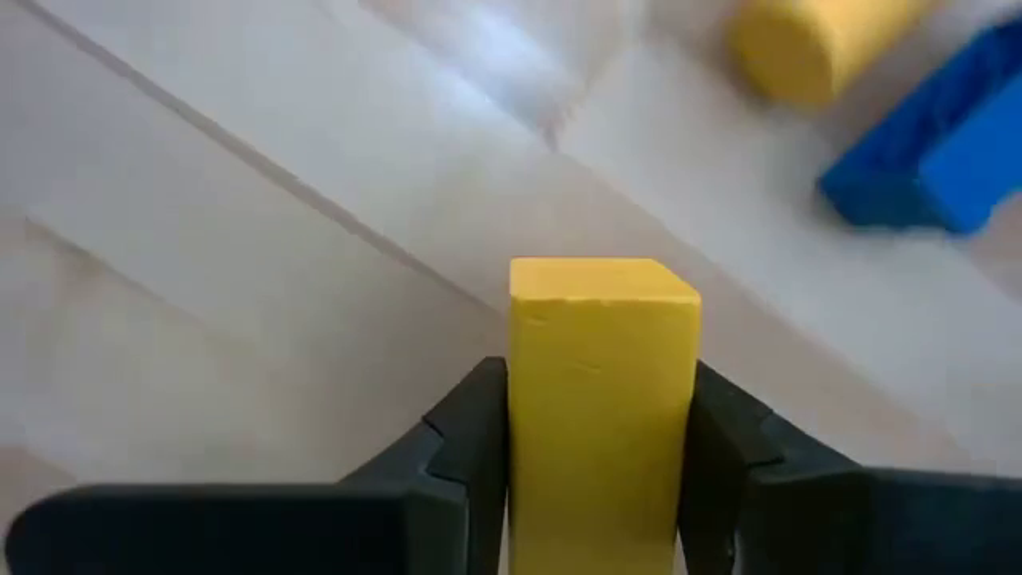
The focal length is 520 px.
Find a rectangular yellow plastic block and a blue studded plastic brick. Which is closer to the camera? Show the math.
Rectangular yellow plastic block: pixel (604, 400), depth ≈ 8.1 cm
Blue studded plastic brick: pixel (942, 144), depth ≈ 10.9 cm
Compare the depths: 8.1 < 10.9
Closer to the camera: rectangular yellow plastic block
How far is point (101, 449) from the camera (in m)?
0.13
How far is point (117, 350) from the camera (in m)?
0.13
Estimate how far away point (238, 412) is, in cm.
13.6
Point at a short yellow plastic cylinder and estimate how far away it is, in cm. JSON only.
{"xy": [815, 40], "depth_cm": 10.9}
